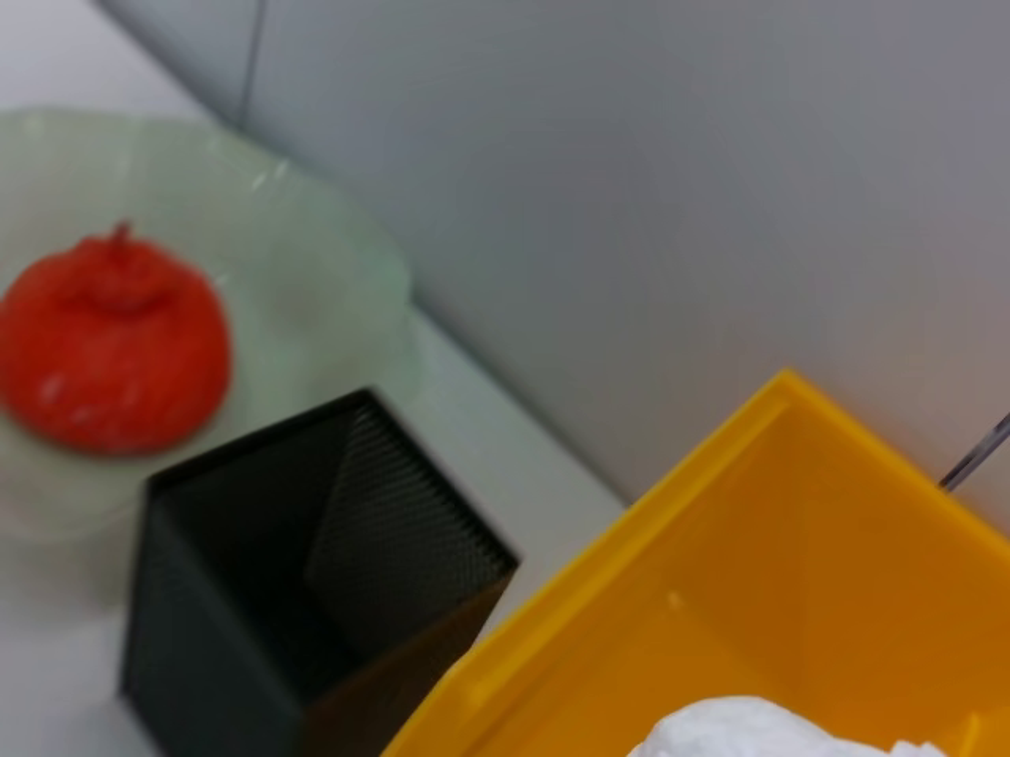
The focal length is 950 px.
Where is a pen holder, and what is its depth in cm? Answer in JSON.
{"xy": [237, 631], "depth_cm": 22.0}
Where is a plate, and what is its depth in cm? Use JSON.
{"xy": [300, 253], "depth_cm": 43.1}
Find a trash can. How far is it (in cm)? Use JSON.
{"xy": [758, 552], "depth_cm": 38.2}
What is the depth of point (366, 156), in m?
0.493
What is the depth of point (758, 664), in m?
0.398
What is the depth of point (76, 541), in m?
0.336
